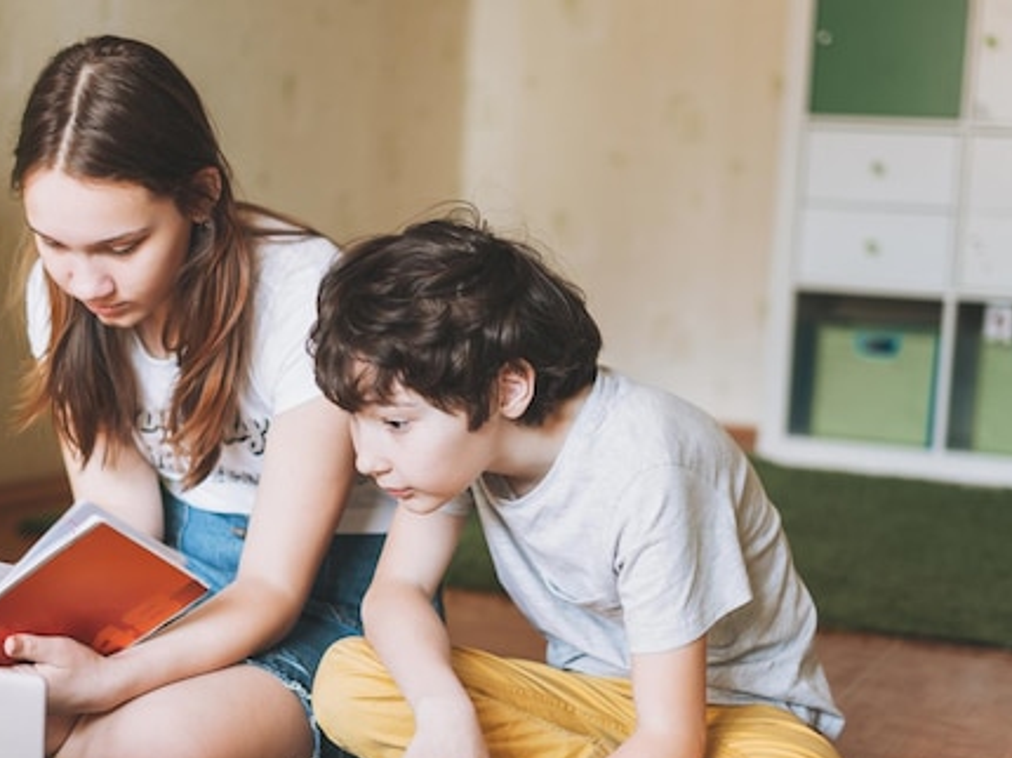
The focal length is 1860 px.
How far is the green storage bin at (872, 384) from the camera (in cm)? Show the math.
Endpoints: (813, 380), (934, 390)
Real size ≈ 26.8 cm
Apparent size = √((934 - 813)² + (390 - 380)²) = 121 px
Distance = focal length × real size / apparent size = 1860 × 26.8 / 121 = 412.0 cm
